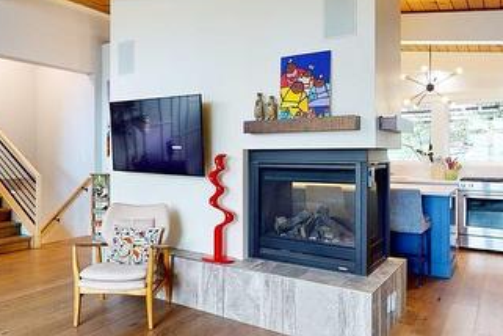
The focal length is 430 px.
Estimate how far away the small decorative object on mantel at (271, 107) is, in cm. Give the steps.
Opposite edges: (271, 95), (271, 120)
Actual span ≈ 20.9 cm
Apparent span = 120 − 95 = 25 px
Depth = focal length × actual span / apparent span = 430 × 20.9 / 25 = 359.5 cm
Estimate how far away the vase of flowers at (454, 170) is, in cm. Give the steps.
Opposite edges: (453, 157), (453, 180)
Actual span ≈ 34.3 cm
Apparent span = 180 − 157 = 23 px
Depth = focal length × actual span / apparent span = 430 × 34.3 / 23 = 641.3 cm
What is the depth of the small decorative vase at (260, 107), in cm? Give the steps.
Opposite edges: (259, 92), (259, 119)
Actual span ≈ 23.3 cm
Apparent span = 119 − 92 = 27 px
Depth = focal length × actual span / apparent span = 430 × 23.3 / 27 = 371.1 cm
